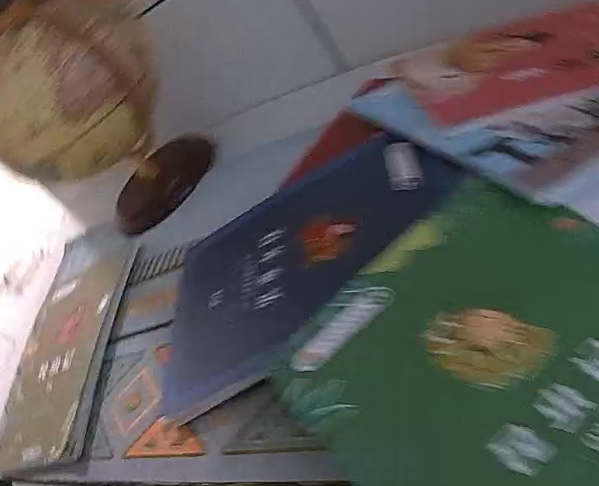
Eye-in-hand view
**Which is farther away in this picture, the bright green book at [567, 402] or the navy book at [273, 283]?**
the navy book

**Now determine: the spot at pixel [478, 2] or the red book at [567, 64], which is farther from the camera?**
the spot at pixel [478, 2]

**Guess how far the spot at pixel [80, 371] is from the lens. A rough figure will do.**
42 centimetres

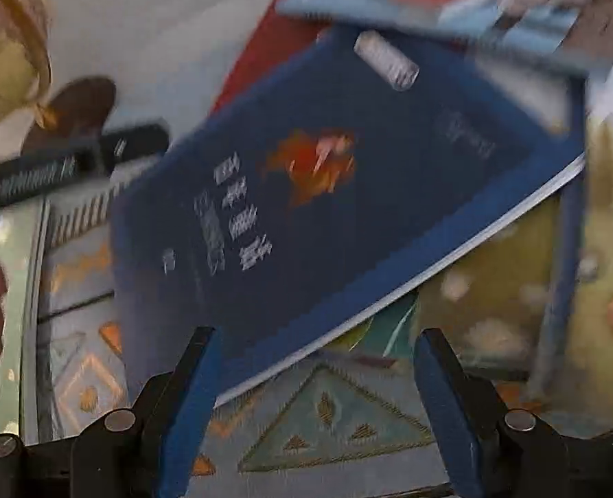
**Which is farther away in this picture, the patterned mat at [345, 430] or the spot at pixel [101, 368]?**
the spot at pixel [101, 368]

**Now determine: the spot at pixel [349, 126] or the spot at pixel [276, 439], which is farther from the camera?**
the spot at pixel [349, 126]

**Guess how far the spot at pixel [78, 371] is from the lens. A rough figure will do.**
23 centimetres

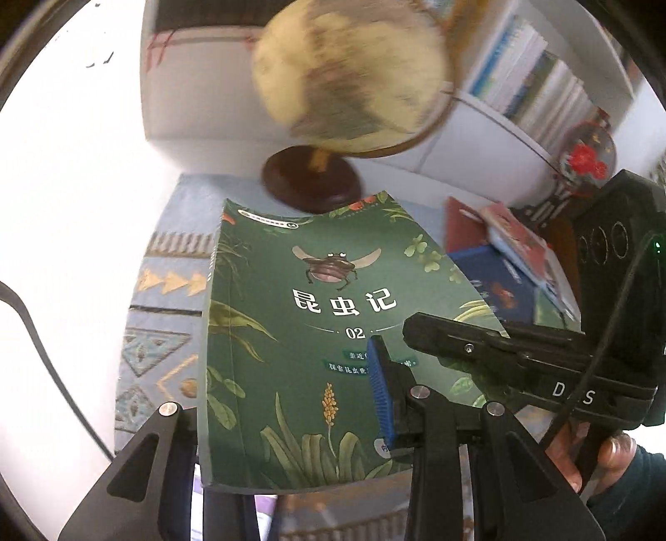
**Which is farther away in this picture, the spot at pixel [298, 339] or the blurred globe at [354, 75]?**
the blurred globe at [354, 75]

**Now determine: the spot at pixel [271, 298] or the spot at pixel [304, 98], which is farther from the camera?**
the spot at pixel [304, 98]

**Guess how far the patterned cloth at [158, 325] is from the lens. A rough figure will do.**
18 centimetres

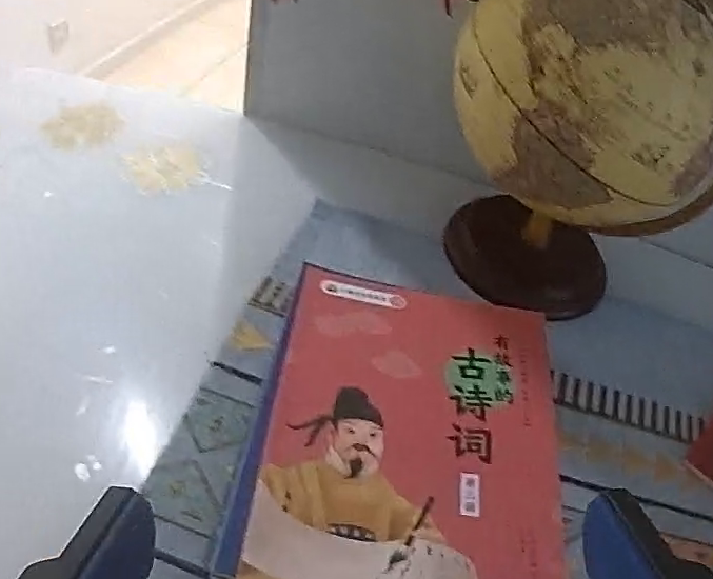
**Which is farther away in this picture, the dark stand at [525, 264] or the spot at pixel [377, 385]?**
the dark stand at [525, 264]

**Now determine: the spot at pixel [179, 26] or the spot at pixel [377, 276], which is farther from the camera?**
the spot at pixel [179, 26]

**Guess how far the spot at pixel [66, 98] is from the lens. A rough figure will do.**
62 centimetres

